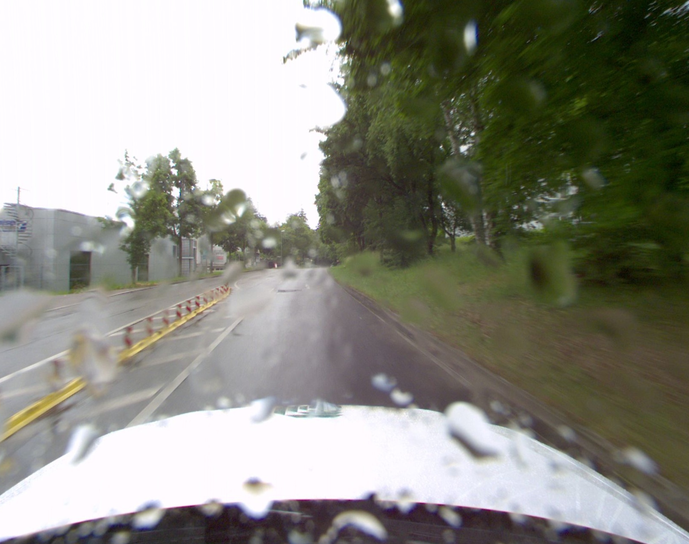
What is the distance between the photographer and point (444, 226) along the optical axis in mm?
26916

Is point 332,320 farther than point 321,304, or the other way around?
point 321,304

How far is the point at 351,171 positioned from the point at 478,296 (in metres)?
15.7

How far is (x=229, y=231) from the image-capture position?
4827 centimetres

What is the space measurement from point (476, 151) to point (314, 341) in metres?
4.50

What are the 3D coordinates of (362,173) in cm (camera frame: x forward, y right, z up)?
(2372, 93, 564)

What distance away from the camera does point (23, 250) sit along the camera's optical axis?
966 inches

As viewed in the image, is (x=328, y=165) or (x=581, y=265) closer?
(x=581, y=265)

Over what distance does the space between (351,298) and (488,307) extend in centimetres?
704

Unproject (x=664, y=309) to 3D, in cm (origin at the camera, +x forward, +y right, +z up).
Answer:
(643, 451, -50)

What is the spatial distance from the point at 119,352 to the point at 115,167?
1860cm

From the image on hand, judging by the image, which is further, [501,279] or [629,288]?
[501,279]

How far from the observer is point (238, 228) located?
4575cm

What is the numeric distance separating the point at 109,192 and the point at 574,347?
73.3ft

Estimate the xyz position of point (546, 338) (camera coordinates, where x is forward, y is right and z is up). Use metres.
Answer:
(6.08, 2.75, -0.89)

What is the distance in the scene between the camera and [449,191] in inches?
1030

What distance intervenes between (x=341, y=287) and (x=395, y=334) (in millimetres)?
13442

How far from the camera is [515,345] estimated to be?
234 inches

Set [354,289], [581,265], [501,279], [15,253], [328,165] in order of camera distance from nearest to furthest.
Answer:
[581,265] < [501,279] < [354,289] < [328,165] < [15,253]

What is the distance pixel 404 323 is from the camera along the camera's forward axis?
29.0ft

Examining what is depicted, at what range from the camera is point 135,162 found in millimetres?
21830

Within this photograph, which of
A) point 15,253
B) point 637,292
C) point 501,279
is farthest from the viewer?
point 15,253

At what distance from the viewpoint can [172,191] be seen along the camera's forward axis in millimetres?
30000
